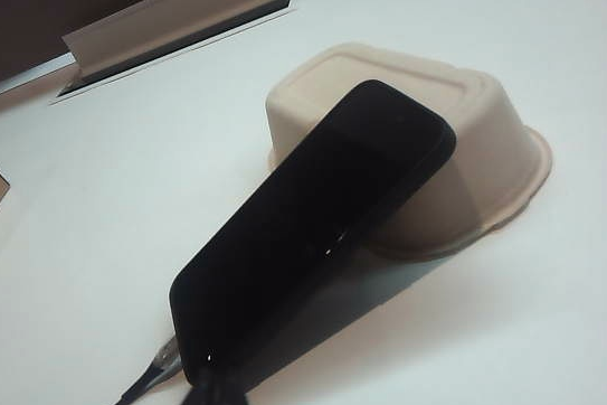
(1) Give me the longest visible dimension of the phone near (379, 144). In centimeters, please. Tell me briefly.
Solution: Estimated 16.4 cm.
